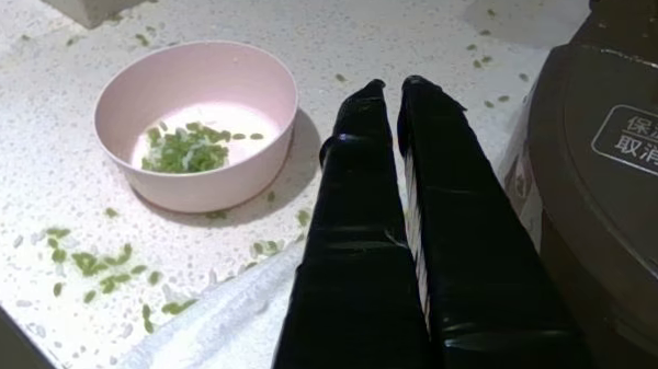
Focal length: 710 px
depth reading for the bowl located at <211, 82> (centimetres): 45.9
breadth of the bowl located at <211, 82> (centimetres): 11.5
